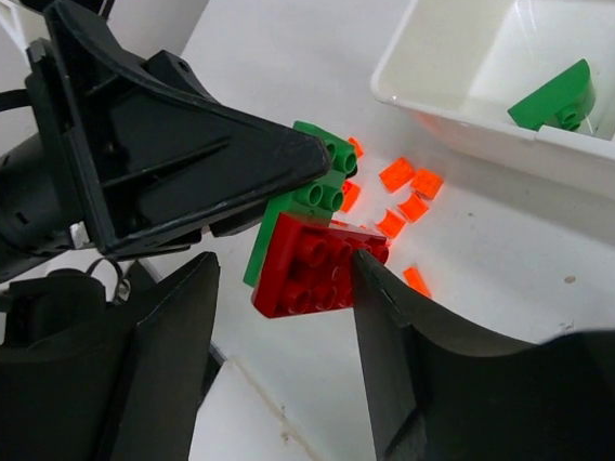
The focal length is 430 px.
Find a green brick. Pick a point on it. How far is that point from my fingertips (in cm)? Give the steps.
Where the fingertips would meet: at (283, 259), depth ≈ 14.9 cm
Green brick: at (319, 198), depth ≈ 15.8 cm
Ahead = object depth - fingertip depth = 15.8 - 14.9 = 0.9 cm
Right of the fingertips ≈ 1.3 cm
Down from the fingertips ≈ -2.1 cm
Straight-line distance = √(ahead² + right² + down²) = √(0.9² + 1.3² + (-2.1)²) = 2.6 cm
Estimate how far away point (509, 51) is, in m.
0.298
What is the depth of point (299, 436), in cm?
32.1
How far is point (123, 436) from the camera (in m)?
0.069
